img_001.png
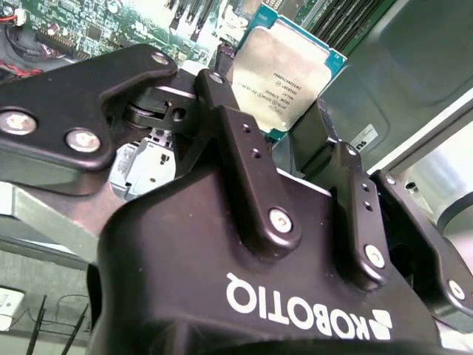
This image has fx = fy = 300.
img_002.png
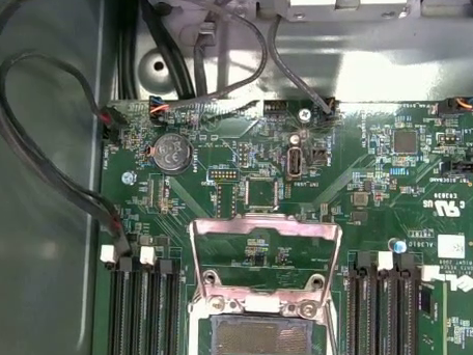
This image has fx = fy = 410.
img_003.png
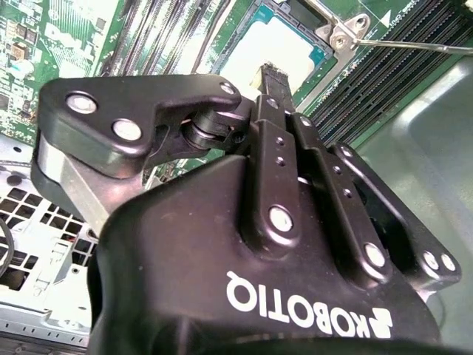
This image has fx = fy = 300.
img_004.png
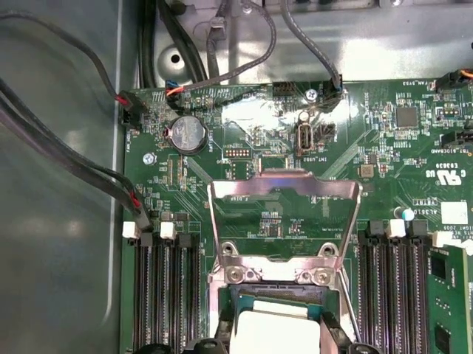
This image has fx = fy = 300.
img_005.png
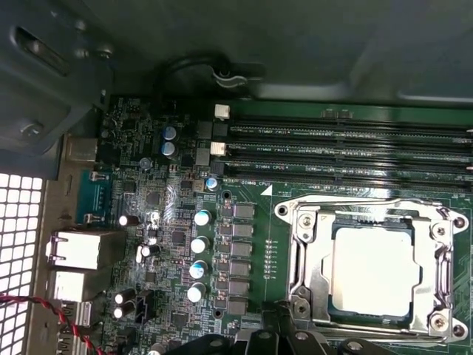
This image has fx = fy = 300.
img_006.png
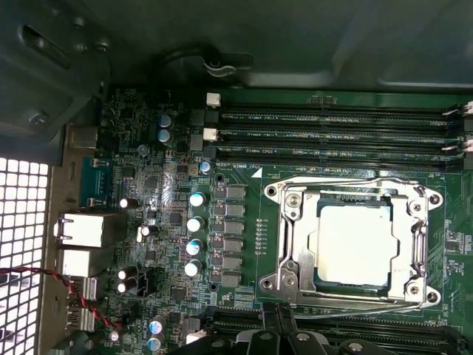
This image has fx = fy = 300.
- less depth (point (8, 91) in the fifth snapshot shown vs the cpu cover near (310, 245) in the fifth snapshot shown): Point (8, 91) in the fifth snapshot shown.
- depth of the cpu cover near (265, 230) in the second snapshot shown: 21.6 cm.
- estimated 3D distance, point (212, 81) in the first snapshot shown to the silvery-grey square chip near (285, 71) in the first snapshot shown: 4.2 cm.
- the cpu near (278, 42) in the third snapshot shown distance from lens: 15.4 cm.
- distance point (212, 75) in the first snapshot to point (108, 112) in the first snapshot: 4.1 cm.
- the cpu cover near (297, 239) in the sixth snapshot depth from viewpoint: 17.0 cm.
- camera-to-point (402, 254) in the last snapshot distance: 16.3 cm.
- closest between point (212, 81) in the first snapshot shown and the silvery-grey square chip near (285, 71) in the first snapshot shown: Point (212, 81) in the first snapshot shown.
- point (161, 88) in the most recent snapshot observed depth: 18.8 cm.
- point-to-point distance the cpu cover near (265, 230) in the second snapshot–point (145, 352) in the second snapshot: 8.9 cm.
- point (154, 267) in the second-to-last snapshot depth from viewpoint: 16.9 cm.
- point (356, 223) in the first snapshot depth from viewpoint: 7.4 cm.
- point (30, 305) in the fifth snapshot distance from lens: 13.6 cm.
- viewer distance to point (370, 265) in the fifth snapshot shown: 15.1 cm.
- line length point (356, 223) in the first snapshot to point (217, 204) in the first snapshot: 3.6 cm.
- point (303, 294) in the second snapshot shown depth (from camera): 20.6 cm.
